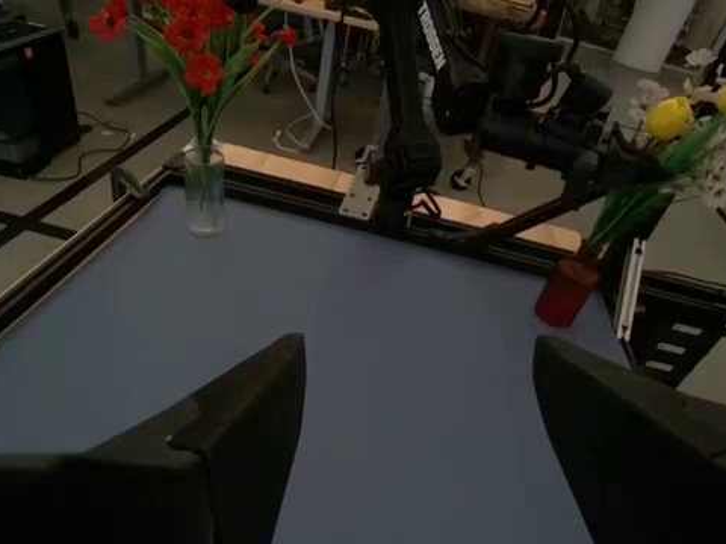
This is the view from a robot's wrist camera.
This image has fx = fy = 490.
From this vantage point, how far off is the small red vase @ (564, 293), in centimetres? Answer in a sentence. The small red vase @ (564, 293) lies at roughly 65.5 centimetres from the camera.
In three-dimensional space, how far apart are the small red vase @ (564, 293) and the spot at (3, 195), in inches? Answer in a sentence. As the crow flies, the small red vase @ (564, 293) to the spot at (3, 195) is 90.6 inches.
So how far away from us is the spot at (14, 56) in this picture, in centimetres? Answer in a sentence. Looking through the camera, the spot at (14, 56) is about 200.4 centimetres away.
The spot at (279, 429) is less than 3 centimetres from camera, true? no
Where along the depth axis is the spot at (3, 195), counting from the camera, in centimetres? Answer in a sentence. Along the camera's viewing axis, the spot at (3, 195) is 208.6 centimetres out.
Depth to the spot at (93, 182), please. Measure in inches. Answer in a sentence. The range from the camera to the spot at (93, 182) is 89.8 inches.
